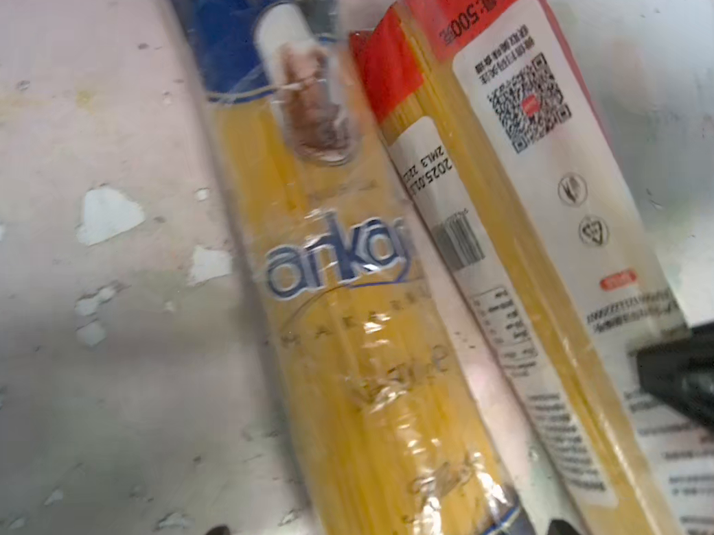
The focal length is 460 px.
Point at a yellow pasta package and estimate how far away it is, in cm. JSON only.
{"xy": [428, 533], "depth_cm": 14.3}
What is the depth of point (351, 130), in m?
0.161
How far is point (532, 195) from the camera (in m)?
0.170
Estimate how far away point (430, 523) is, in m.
0.144
